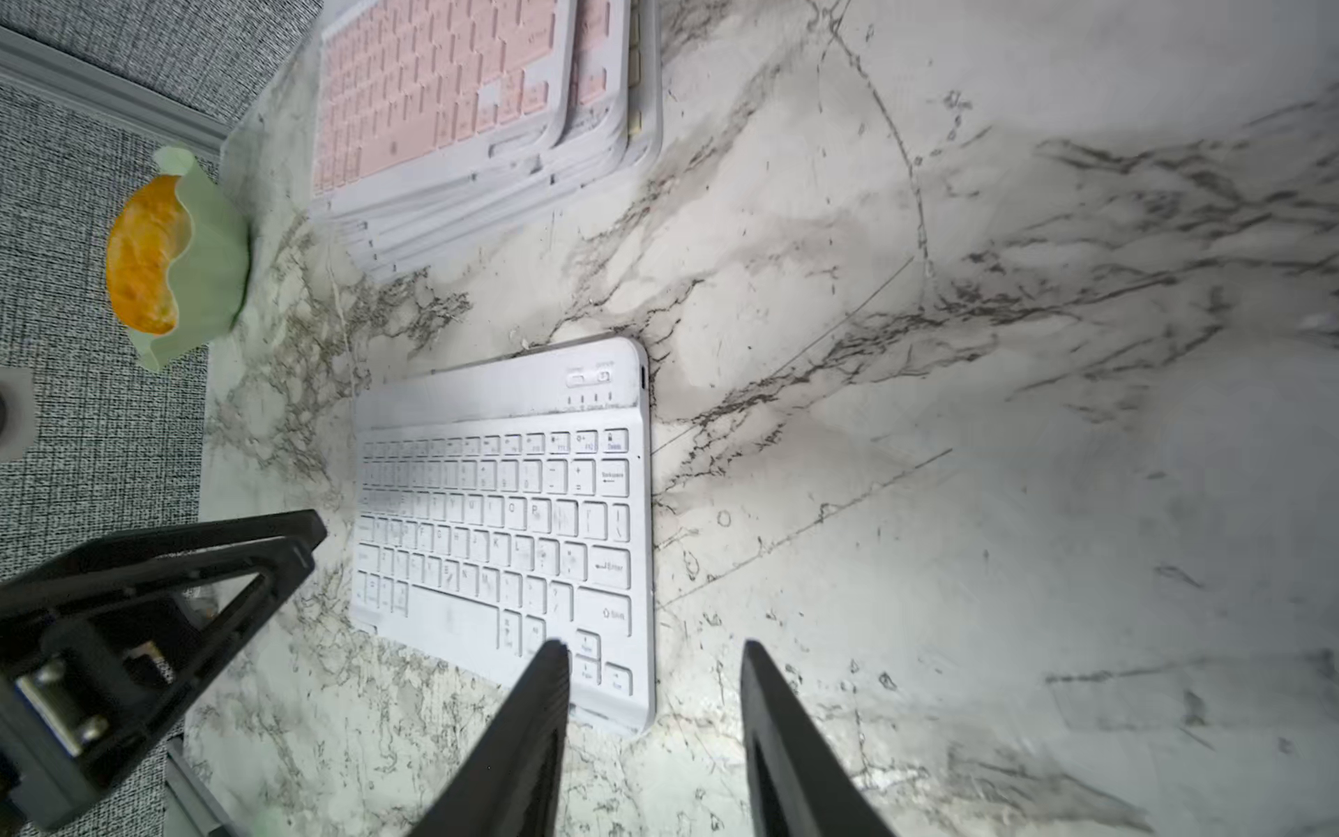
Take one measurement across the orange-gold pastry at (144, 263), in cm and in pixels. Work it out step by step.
True size ≈ 14.4 cm
Edges: (135, 329), (158, 176)
Size in pixels = √((158 - 135)² + (329 - 176)²) = 155 px
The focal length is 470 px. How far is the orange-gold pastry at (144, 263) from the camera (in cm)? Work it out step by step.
Distance from the camera = focal length · true size / size in pixels = 470 · 14.4 / 155 = 43.7 cm
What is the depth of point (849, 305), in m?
0.152
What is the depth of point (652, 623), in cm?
18.8
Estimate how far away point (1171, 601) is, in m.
0.107
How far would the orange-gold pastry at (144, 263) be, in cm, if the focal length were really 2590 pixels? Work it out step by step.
Distance from the camera = focal length · true size / size in pixels = 2590 · 14.4 / 155 = 240.6 cm
